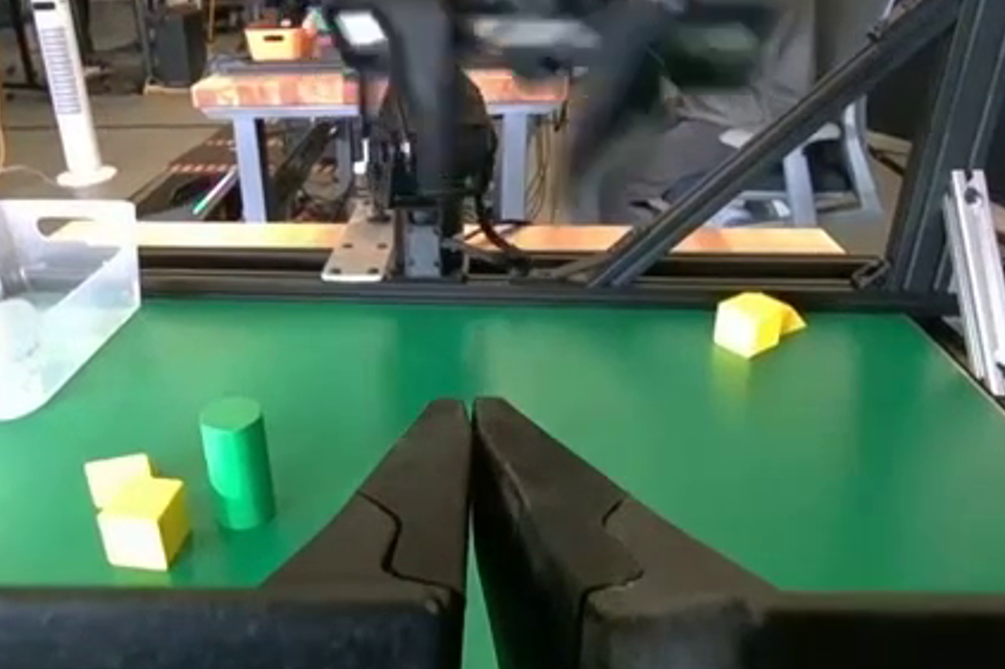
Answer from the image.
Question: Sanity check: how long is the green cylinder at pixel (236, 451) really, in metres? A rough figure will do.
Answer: 0.07 metres.

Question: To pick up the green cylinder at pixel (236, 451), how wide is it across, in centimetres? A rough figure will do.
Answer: 3 centimetres.

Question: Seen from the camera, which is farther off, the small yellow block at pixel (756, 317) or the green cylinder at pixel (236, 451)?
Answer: The small yellow block.

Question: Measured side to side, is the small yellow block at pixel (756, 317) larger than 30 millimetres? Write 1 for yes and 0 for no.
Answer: 1

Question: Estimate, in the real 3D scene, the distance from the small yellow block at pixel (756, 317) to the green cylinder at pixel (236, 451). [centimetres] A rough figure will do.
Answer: 35 centimetres.

